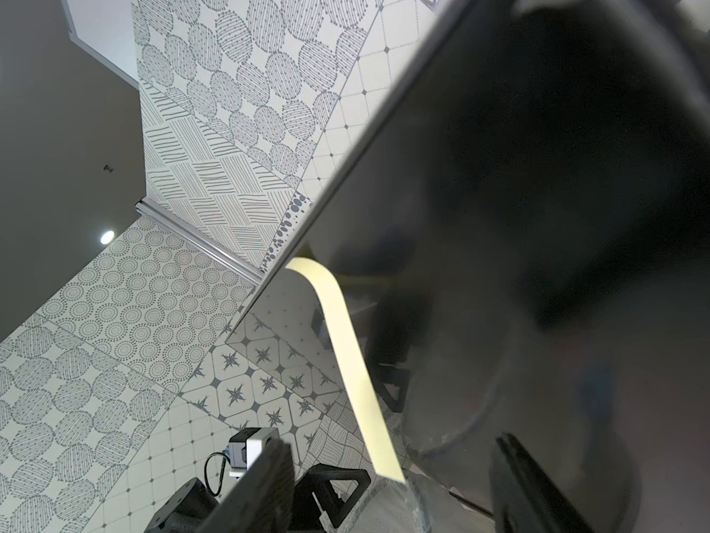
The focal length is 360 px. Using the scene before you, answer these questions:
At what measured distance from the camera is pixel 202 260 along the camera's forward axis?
1.027 meters

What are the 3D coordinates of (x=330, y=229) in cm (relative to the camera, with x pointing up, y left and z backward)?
(0.9, 0.6, -9.6)

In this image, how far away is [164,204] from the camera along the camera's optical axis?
100.3 centimetres

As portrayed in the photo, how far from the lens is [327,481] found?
1.466 ft

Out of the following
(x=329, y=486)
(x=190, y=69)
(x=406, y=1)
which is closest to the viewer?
(x=406, y=1)

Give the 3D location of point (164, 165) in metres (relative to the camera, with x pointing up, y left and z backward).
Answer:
(0.220, 0.434, -0.862)

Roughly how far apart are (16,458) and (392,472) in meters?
0.950

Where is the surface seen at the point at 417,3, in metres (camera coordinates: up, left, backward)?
(0.275, -0.071, -0.383)

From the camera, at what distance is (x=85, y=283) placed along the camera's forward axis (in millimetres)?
898

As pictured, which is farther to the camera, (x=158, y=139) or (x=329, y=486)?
(x=158, y=139)

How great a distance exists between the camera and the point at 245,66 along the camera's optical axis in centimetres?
55.6

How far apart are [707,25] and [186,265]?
1.068m

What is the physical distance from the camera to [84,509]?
0.764 metres

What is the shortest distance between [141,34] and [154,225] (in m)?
0.512

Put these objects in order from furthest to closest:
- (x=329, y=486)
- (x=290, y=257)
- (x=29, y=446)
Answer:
(x=29, y=446)
(x=329, y=486)
(x=290, y=257)

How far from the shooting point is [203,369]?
93.1 cm

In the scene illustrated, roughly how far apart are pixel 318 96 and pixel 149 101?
38.9 centimetres

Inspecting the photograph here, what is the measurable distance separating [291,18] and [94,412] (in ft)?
2.711

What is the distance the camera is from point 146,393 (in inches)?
34.20

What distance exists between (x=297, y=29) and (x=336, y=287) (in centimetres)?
46.8

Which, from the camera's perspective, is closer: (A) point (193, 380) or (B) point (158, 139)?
(B) point (158, 139)

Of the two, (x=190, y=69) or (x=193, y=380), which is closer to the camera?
(x=190, y=69)

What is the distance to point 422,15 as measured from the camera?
0.389 metres
